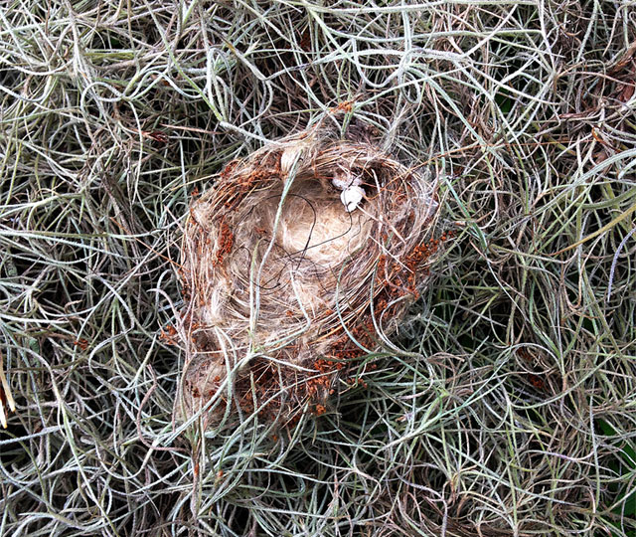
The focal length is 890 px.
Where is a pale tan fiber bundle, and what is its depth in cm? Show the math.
Location: (298, 272)
Edges: (189, 416), (382, 151)
Size in the image = √((382 - 189)² + (416 - 151)²) = 328 px
True size ≈ 10.0 cm
Depth = focal length × true size / size in the image = 890 × 10.0 / 328 = 27.1 cm
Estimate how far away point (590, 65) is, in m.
0.284
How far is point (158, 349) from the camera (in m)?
0.287
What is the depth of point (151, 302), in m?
0.289
